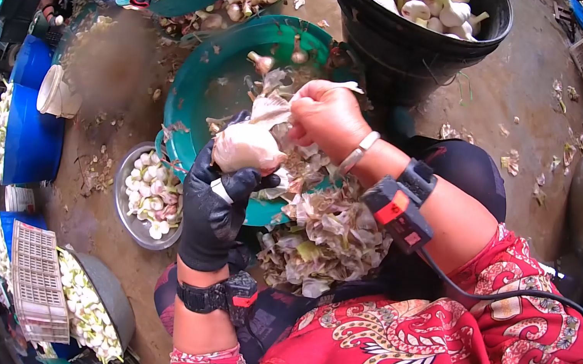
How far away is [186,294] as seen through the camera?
0.229 m

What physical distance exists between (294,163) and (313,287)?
358 millimetres

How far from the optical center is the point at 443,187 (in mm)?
199

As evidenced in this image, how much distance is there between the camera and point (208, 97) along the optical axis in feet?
2.182

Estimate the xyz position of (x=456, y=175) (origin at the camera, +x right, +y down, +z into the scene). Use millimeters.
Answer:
(190, -5, 226)

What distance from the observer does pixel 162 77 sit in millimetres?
780

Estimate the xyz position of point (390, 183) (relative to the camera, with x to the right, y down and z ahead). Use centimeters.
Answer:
(8.0, 0.2, 18.0)

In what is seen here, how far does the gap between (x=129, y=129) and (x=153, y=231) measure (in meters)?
0.461

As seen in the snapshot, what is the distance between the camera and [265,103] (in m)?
0.259

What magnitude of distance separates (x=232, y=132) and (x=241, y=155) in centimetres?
2.3

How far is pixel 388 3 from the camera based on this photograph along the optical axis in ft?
1.080

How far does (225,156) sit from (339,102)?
0.407 feet

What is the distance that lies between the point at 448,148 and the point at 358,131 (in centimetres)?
15.5

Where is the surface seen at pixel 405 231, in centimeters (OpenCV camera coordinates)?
(9.4, 4.2, 17.7)

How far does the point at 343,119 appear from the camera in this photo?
0.218m

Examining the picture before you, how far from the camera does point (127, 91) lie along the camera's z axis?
31.94 inches

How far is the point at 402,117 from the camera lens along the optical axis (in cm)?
58.0
